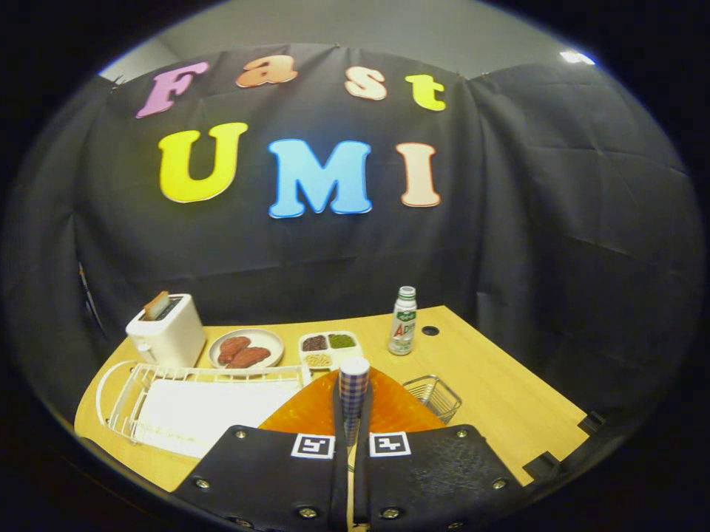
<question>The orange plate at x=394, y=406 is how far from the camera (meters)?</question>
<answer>0.093 m</answer>
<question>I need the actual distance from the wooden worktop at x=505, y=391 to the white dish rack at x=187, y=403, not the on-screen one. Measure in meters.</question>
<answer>0.686 m</answer>
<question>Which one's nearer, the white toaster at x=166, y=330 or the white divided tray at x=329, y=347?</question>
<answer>The white toaster</answer>
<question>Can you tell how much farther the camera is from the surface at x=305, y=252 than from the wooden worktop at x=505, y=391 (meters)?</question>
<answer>0.414 m</answer>
